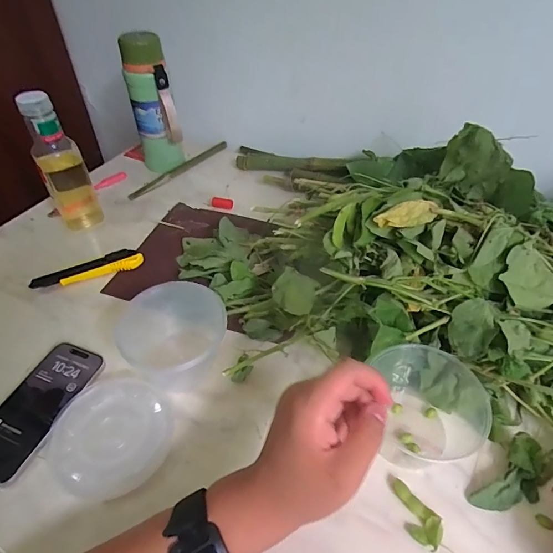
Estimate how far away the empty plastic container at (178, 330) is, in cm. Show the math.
Edge pixels: (114, 332), (225, 332)
Physical span across the view ~ 12.4 cm
Span in pixels = 225 - 114 = 111 px
Focal length ~ 390 px
Depth = focal length * physical span / span in pixels = 390 * 12.4 / 111 = 43.6 cm
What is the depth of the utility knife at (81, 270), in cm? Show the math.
Edge pixels: (29, 283), (143, 256)
Physical span across the view ~ 17.1 cm
Span in pixels = sqrt((143 - 29)**2 + (283 - 256)**2) = 117 px
Depth = focal length * physical span / span in pixels = 390 * 17.1 / 117 = 57.0 cm
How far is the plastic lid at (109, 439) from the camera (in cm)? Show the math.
Edge pixels: (48, 440), (171, 440)
Physical span across the view ~ 12.4 cm
Span in pixels = 171 - 48 = 123 px
Depth = focal length * physical span / span in pixels = 390 * 12.4 / 123 = 39.3 cm
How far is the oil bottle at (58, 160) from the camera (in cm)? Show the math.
Edge pixels: (26, 91), (89, 227)
Physical span across the view ~ 23.2 cm
Span in pixels = sqrt((89 - 26)**2 + (227 - 91)**2) = 150 px
Depth = focal length * physical span / span in pixels = 390 * 23.2 / 150 = 60.3 cm
